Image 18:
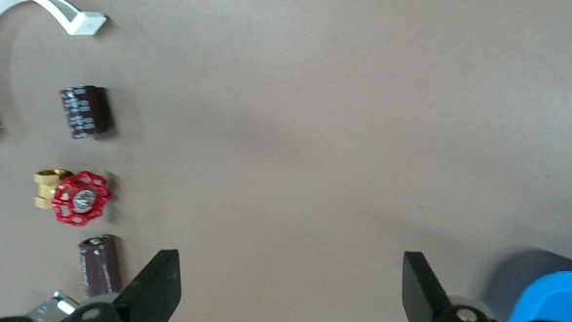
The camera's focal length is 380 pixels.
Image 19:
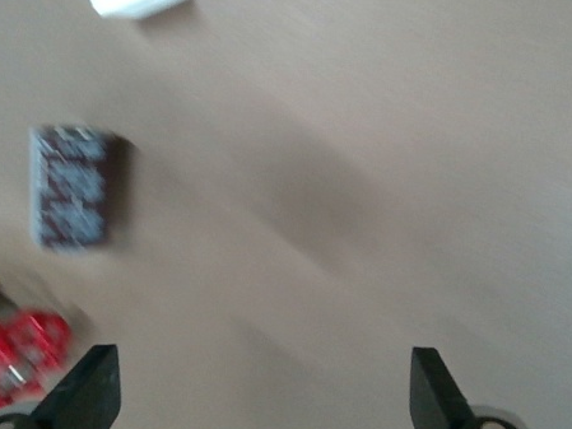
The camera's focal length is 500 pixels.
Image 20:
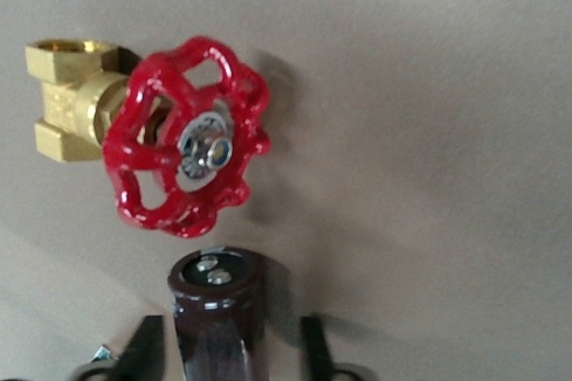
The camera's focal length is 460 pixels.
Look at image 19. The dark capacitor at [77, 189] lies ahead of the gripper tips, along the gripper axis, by 3.4 cm.
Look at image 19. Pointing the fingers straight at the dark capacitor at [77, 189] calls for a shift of 7.5 cm to the left and 5.9 cm up.
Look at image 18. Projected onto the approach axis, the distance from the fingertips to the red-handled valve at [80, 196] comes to 18.0 cm.
